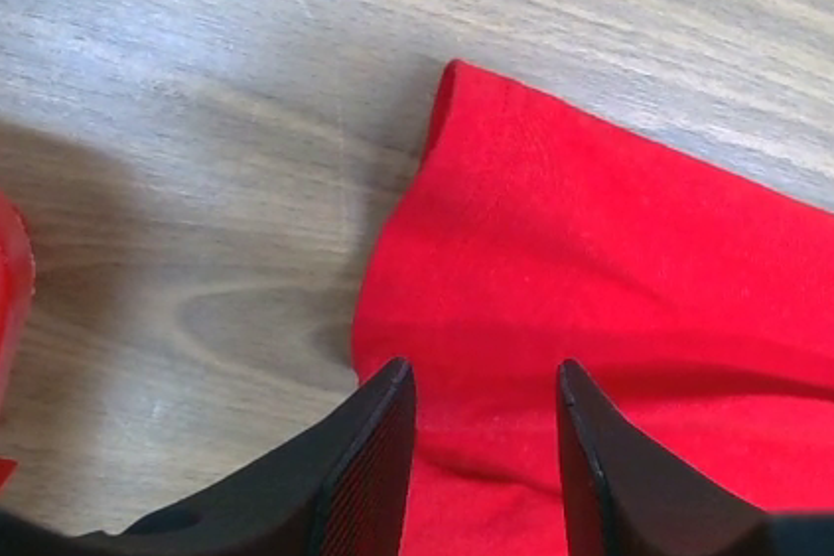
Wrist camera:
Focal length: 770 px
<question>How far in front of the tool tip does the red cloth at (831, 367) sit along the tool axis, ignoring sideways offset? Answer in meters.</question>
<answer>0.052 m</answer>
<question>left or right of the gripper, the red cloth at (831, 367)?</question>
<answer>right</answer>
